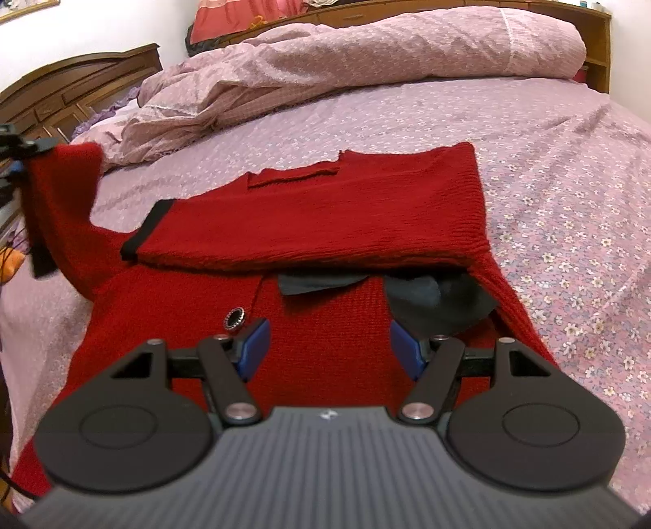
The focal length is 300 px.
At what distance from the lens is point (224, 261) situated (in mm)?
259

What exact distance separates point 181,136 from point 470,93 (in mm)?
700

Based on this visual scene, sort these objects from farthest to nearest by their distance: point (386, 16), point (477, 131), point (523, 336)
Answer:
point (386, 16), point (477, 131), point (523, 336)

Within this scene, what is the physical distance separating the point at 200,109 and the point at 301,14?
6.277ft

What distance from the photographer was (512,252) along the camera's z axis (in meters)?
0.214

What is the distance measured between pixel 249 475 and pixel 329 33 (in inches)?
30.70

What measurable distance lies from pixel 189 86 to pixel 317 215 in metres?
0.695

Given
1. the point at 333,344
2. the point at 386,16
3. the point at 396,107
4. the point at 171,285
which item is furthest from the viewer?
the point at 386,16

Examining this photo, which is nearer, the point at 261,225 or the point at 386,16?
the point at 261,225

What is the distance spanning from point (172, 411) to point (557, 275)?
248 mm

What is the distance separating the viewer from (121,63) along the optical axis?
1.302 metres

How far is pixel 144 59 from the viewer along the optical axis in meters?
1.497

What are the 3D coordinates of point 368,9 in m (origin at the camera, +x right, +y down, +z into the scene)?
(0.285, -1.796, 1.696)

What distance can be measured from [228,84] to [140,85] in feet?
4.883

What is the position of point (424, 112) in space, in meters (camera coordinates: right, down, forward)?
(0.163, -0.242, 0.469)

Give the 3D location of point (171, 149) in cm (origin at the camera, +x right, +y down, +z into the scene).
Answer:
(-41.9, -27.1, 68.6)

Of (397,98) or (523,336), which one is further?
(397,98)

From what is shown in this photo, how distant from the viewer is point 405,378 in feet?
0.544

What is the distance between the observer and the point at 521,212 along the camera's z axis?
240 millimetres

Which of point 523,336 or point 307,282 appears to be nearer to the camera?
point 523,336

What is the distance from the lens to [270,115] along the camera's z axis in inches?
25.91

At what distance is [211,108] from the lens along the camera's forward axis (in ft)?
2.095

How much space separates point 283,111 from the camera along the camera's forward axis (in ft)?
2.149
